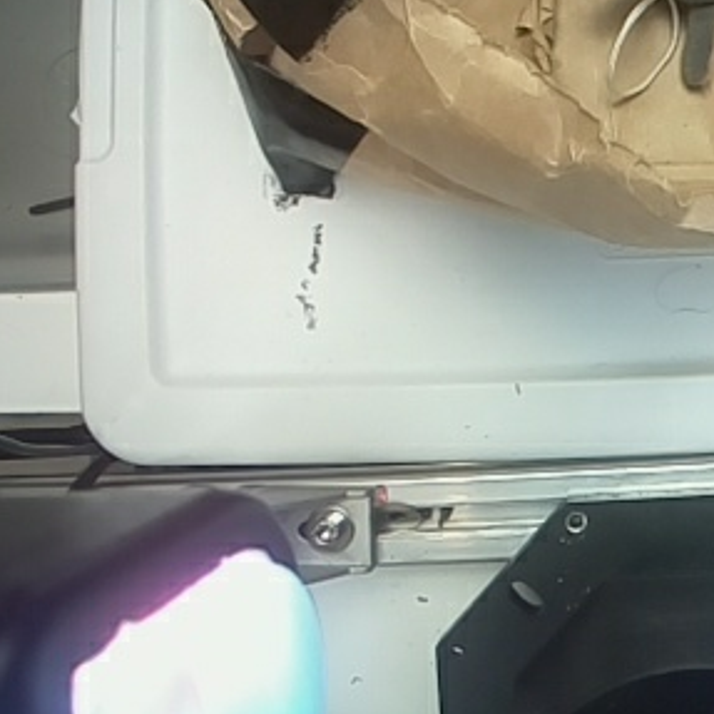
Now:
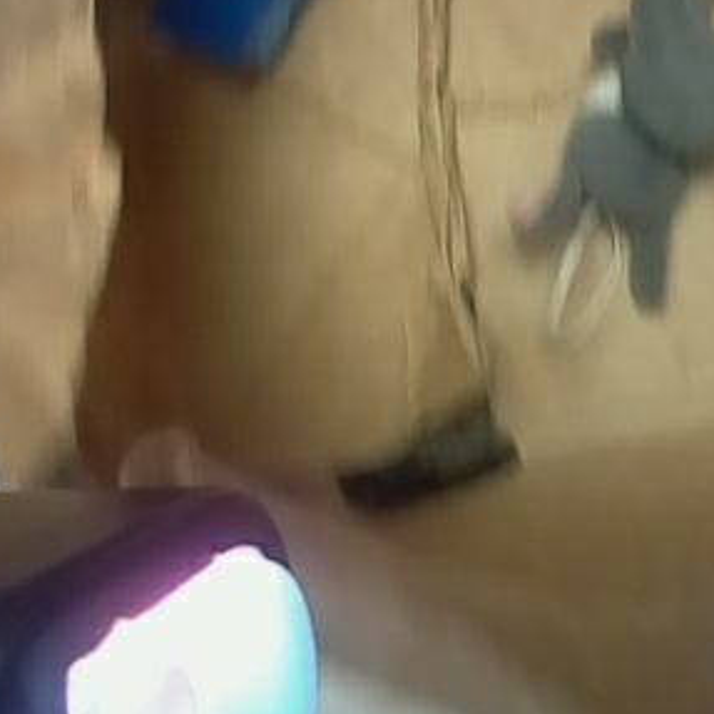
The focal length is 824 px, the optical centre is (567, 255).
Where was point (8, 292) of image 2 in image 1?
out of view
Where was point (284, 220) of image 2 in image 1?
out of view
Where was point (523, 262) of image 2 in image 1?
[596, 33]
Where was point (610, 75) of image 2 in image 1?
out of view
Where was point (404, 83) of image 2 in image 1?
out of view
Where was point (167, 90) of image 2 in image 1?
out of view
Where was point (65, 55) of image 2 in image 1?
out of view
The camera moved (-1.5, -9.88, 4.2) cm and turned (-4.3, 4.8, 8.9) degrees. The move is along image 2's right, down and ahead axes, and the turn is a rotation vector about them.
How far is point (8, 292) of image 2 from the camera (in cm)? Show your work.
In image 1: out of view, so can't triangulate
Estimated depth ~ 12.1 cm
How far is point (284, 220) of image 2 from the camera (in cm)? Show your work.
In image 1: out of view, so can't triangulate
Estimated depth ~ 23.1 cm
